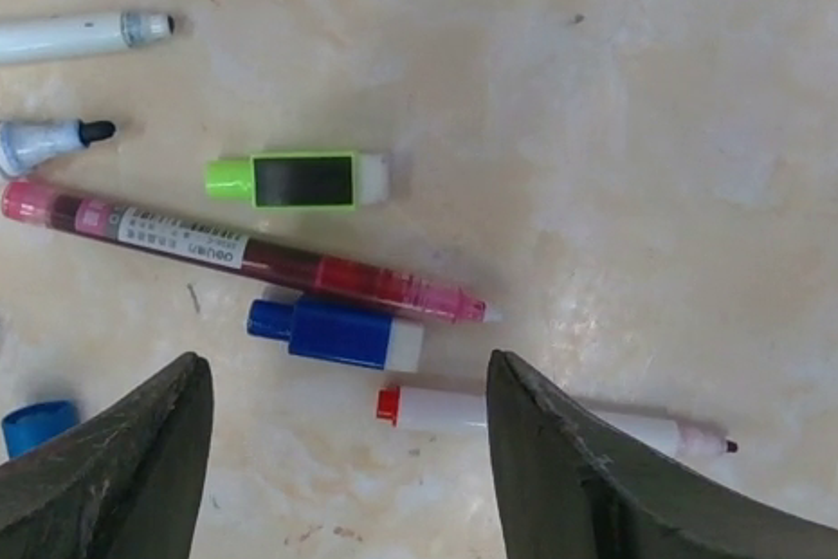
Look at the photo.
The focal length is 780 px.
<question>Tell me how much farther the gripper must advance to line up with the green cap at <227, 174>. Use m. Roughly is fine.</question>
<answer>0.05</answer>
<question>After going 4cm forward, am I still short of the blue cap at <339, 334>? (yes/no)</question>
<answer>No</answer>
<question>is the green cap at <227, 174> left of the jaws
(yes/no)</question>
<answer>Yes</answer>
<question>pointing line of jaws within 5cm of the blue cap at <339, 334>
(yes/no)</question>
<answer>Yes</answer>
